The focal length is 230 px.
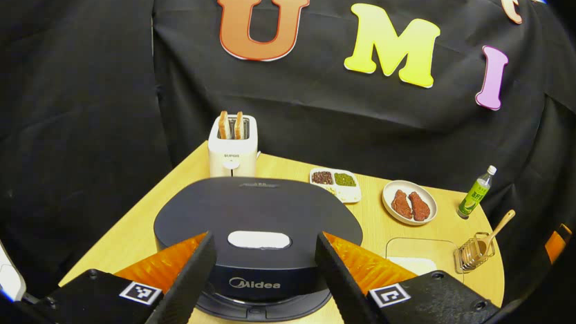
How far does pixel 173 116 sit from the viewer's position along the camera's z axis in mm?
809

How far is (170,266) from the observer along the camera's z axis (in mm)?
96

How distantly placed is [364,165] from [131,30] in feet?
3.39

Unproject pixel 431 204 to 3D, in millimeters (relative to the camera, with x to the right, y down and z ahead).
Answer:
(433, 150, 553)

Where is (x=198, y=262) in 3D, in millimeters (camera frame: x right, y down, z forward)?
(-50, 67, 108)

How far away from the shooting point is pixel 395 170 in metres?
0.79

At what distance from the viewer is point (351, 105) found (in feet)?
2.29

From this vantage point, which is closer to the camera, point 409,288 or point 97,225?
point 409,288

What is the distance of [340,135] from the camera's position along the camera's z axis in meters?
0.75

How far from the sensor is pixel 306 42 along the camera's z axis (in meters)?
0.61

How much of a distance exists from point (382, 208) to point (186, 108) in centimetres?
80.1

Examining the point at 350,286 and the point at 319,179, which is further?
the point at 319,179

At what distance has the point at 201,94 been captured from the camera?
2.414ft

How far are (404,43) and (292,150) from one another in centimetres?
59.7

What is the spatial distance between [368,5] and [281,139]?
2.060 feet

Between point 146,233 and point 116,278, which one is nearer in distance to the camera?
point 116,278

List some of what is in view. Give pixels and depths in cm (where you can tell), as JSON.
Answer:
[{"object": "white lid button", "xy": [258, 240]}, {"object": "dark rice cooker", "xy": [256, 211]}, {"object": "wooden spoon", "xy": [499, 226]}, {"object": "white toaster", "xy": [233, 146], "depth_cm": 47.3}, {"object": "wire chopstick holder", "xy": [474, 252]}]

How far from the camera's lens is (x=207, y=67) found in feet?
2.21
